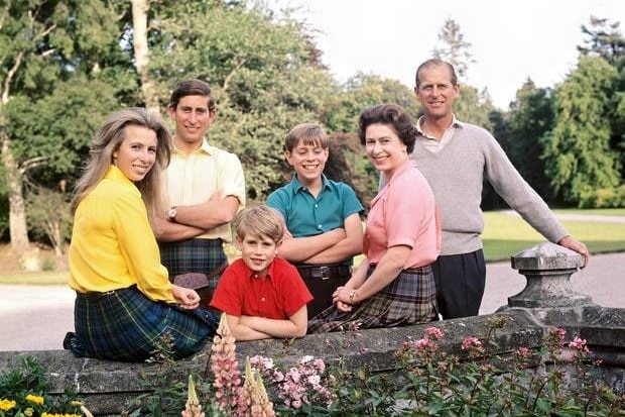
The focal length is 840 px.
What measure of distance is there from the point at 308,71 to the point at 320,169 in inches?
1018

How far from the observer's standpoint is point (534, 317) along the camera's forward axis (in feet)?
12.5

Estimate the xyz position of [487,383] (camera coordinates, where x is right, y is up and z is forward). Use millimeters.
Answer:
(624, -622, 2990)

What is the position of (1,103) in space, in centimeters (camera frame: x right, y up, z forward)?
(-1014, 342, 2733)

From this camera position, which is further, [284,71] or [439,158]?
[284,71]

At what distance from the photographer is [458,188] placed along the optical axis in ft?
13.6

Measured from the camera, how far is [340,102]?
3625 cm

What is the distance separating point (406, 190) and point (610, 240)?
2033cm

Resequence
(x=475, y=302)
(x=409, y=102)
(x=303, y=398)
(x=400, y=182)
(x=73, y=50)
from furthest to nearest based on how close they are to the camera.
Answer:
(x=409, y=102), (x=73, y=50), (x=475, y=302), (x=400, y=182), (x=303, y=398)

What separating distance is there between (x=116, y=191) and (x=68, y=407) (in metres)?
0.82

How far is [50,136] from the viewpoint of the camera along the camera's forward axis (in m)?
26.5

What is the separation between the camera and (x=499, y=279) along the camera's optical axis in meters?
15.2

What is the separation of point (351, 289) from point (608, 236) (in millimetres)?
22264

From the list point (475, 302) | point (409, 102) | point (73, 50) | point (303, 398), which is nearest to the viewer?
point (303, 398)

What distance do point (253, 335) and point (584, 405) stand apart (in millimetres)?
1272

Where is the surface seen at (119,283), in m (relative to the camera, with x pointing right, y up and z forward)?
(-0.74, -0.29, 3.23)

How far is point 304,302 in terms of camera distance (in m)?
3.39

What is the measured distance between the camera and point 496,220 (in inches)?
1539

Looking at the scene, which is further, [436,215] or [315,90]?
[315,90]

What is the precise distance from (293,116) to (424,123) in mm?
23973

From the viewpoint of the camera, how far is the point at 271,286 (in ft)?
11.4

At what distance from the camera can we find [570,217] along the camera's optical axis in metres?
38.4
